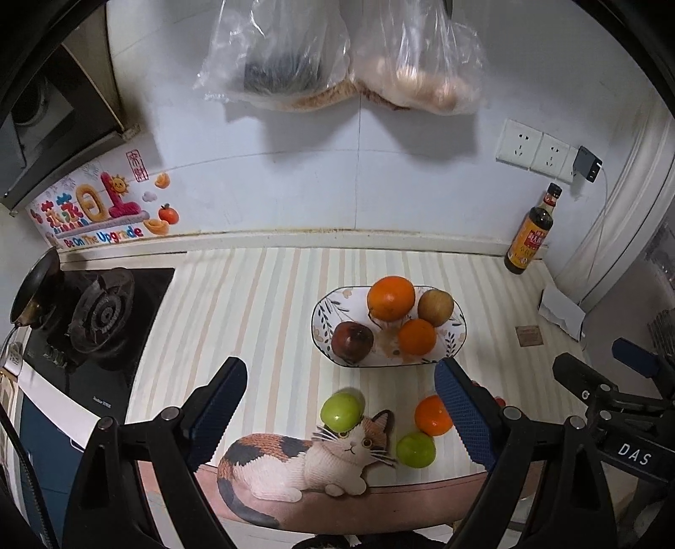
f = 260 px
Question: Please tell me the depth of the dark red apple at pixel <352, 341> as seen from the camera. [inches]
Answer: 14.8 inches.

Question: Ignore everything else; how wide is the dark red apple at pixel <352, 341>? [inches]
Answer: 2.5 inches.

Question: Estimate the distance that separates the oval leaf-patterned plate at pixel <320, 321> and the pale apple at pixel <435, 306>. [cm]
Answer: 20.1 centimeters.

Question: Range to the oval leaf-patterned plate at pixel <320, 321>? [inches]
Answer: 17.8 inches.

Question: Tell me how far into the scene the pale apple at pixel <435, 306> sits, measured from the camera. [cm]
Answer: 41.8 centimeters.

